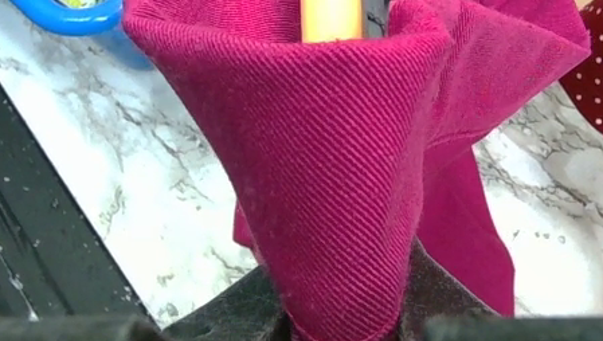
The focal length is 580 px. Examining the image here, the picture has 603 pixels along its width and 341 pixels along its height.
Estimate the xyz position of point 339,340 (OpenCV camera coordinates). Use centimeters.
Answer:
(0.5, 2.3, 8.0)

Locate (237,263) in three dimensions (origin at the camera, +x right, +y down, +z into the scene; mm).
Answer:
(-46, 69, 448)

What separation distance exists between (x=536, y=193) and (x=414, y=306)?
0.400 metres

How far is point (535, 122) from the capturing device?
0.461 m

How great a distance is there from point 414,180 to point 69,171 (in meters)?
0.449

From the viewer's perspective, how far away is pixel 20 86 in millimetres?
512

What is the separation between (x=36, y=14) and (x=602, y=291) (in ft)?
1.425

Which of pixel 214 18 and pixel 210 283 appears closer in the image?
pixel 214 18

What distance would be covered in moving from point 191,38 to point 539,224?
1.373ft

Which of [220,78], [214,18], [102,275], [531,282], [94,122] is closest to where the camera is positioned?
[220,78]

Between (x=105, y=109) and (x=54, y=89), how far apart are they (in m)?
0.048

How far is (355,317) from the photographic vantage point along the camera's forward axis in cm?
7.9

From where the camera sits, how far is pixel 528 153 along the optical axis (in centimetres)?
45.4

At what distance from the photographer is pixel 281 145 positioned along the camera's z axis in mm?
71

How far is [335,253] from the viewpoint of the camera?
75 mm

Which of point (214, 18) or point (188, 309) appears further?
point (188, 309)

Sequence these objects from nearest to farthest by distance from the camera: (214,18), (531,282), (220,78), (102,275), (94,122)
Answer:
(220,78)
(214,18)
(531,282)
(102,275)
(94,122)

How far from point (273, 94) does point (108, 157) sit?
1.452 feet

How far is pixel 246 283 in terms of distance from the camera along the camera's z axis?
9.6 centimetres

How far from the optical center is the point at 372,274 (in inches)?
3.02

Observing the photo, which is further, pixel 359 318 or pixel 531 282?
pixel 531 282

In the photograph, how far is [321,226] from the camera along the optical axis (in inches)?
2.90

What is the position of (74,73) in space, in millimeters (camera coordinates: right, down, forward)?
(-187, -82, 512)
